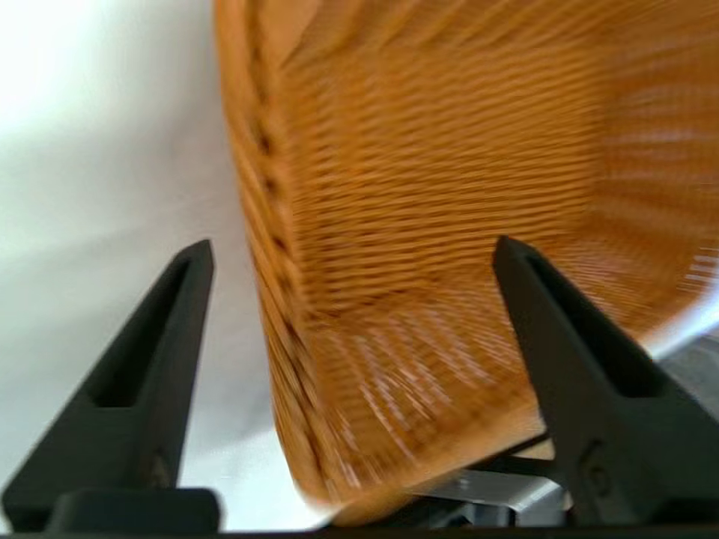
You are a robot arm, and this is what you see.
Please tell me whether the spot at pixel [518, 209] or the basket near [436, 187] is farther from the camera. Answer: the spot at pixel [518, 209]
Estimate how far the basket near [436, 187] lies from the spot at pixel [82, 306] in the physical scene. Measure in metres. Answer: 0.188m
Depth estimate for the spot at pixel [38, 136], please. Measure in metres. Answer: 0.167m
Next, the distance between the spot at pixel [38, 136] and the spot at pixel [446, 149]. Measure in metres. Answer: 0.195m
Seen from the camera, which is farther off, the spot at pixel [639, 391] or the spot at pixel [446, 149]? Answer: the spot at pixel [446, 149]
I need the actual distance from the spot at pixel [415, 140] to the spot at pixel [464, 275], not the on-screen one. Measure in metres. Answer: 0.089m
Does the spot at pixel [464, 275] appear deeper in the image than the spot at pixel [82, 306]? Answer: yes
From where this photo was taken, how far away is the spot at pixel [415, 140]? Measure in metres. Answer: 0.258m
